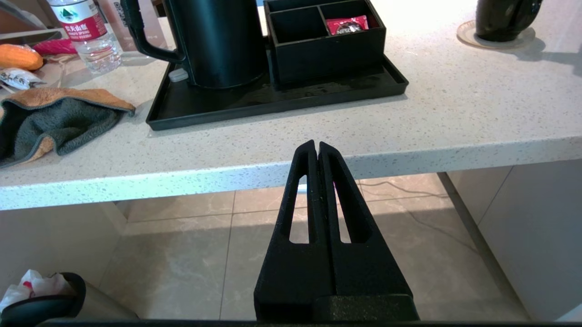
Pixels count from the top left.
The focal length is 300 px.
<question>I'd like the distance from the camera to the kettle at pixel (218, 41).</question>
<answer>Estimated at 41.3 cm.</answer>
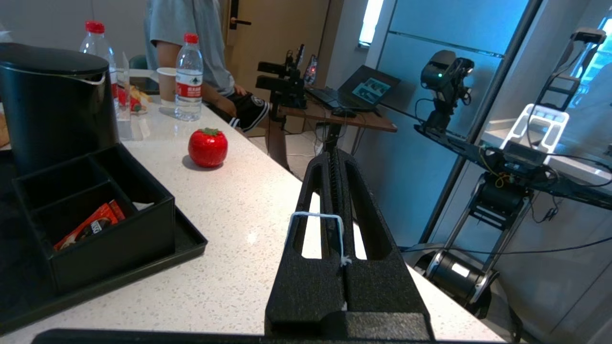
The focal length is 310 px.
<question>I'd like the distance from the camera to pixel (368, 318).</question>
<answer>Estimated at 6.2 cm.</answer>
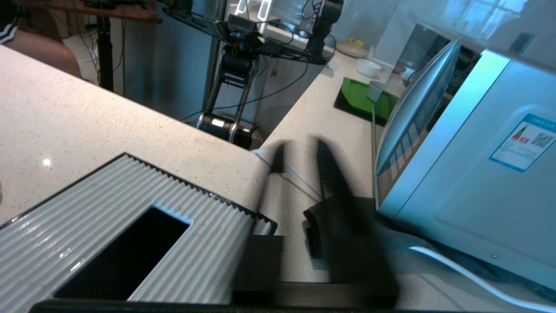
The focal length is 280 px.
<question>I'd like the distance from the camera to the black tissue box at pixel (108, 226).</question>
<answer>Estimated at 15.7 cm.</answer>
